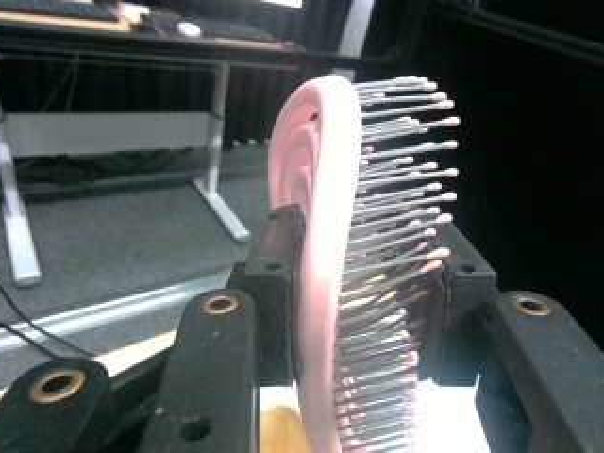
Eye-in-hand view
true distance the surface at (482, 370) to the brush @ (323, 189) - 4.6 cm.
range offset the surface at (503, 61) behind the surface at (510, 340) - 104.1 cm.
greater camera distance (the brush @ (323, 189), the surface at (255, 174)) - The surface at (255, 174).
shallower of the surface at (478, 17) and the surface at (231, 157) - The surface at (478, 17).
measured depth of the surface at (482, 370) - 7.7 cm.
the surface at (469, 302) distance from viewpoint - 7.8 cm.
